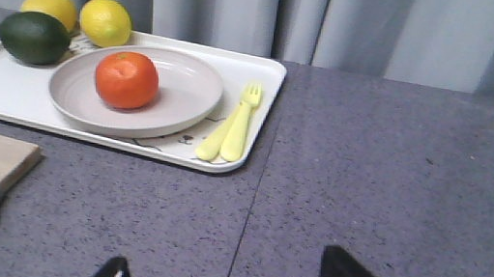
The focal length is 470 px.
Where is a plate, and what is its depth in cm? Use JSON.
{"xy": [190, 85], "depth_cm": 60.5}
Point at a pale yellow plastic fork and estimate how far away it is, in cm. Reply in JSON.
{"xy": [234, 144], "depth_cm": 49.5}
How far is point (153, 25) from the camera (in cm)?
73.1
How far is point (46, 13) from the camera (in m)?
0.637
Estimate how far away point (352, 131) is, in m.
0.555
